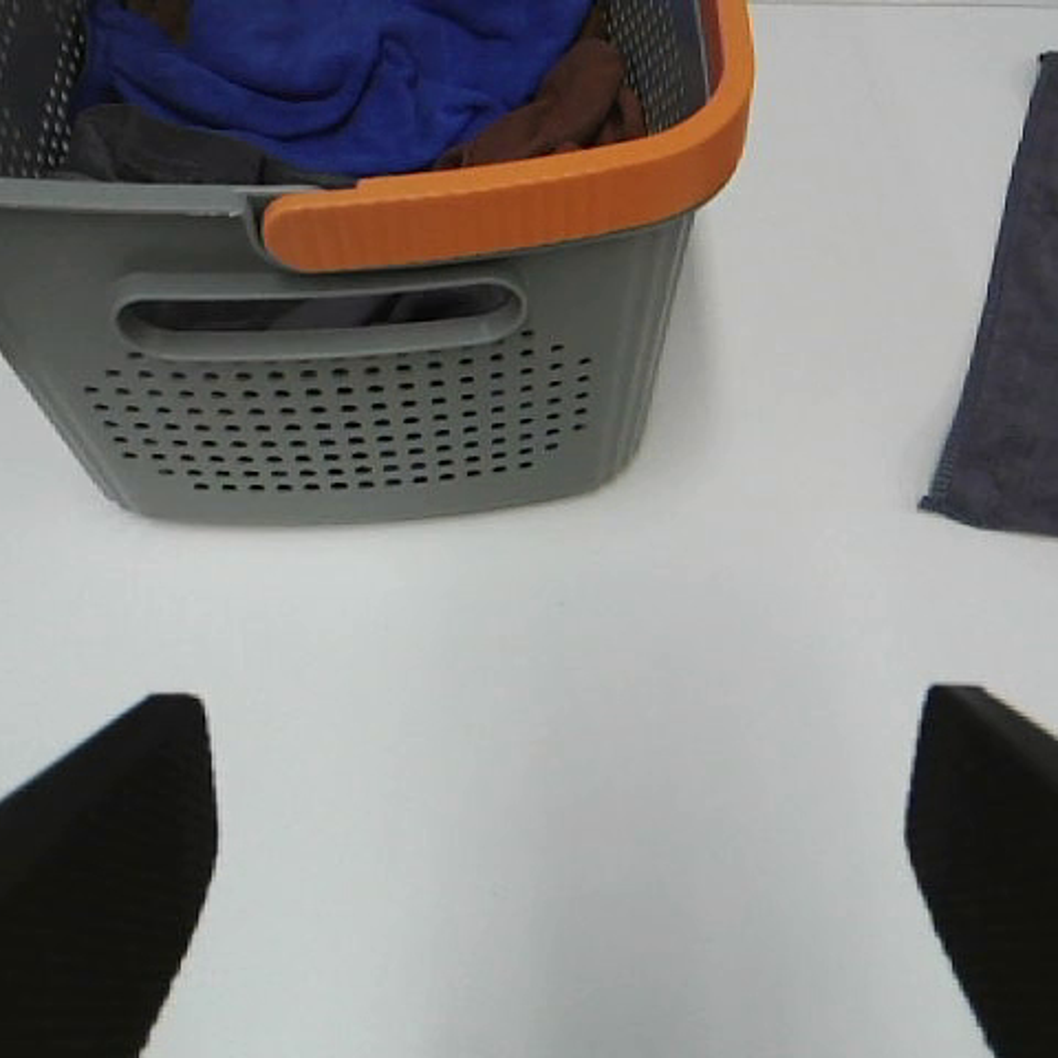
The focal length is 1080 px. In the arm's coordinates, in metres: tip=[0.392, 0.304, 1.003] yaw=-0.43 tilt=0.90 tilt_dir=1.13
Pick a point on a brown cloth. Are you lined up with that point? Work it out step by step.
Brown cloth: at (587, 104)
Where the gripper would land, going straight down: (528, 1006)
Error right in the image ~ 0.018 m
Error up in the image ~ 0.342 m
Image right, in the arm's axes = (cos(yaw), sin(yaw)) = (cos(-0.43), sin(-0.43)) = (0.909, -0.417)
Image up, in the arm's axes = (-sin(yaw), cos(yaw)) = (0.417, 0.909)
Move = error right * image right + error up * image up = 0.018 * (0.909, -0.417) + 0.342 * (0.417, 0.909) = (0.159, 0.303) m
Goal = tip + move = (0.392, 0.304) + (0.159, 0.303) = (0.551, 0.607) m
Length of the move = sqrt(0.159**2 + 0.303**2) = 0.342 m
Lined up (within 0.02 m)? 0.342 >= 0.02, so no
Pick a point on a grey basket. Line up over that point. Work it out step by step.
Grey basket: at (503, 406)
Where the gripper would land, going straight down: (528, 1006)
Error right in the image ~ -0.013 m
Error up in the image ~ 0.184 m
Image right, in the arm's axes = (cos(yaw), sin(yaw)) = (cos(-0.43), sin(-0.43)) = (0.909, -0.417)
Image up, in the arm's axes = (-sin(yaw), cos(yaw)) = (0.417, 0.909)
Move = error right * image right + error up * image up = -0.013 * (0.909, -0.417) + 0.184 * (0.417, 0.909) = (0.065, 0.173) m
Goal = tip + move = (0.392, 0.304) + (0.065, 0.173) = (0.457, 0.477) m
Length of the move = sqrt(0.065**2 + 0.173**2) = 0.185 m
Lined up before the move (within 0.02 m)? 0.185 >= 0.02, so no
